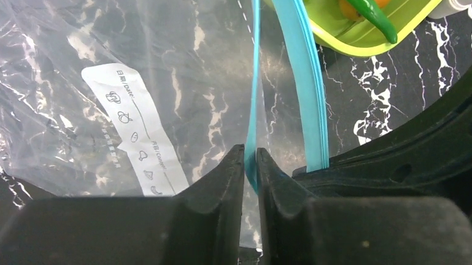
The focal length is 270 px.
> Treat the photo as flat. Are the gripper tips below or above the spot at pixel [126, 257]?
Above.
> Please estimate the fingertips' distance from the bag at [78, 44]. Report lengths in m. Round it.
~0.26 metres.
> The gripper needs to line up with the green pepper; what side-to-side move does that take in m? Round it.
Right: 0.11 metres.
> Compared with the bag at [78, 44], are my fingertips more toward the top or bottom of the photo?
Bottom.
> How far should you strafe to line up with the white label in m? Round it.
Left: 0.13 metres.
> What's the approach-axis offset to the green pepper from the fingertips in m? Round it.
~0.17 metres.
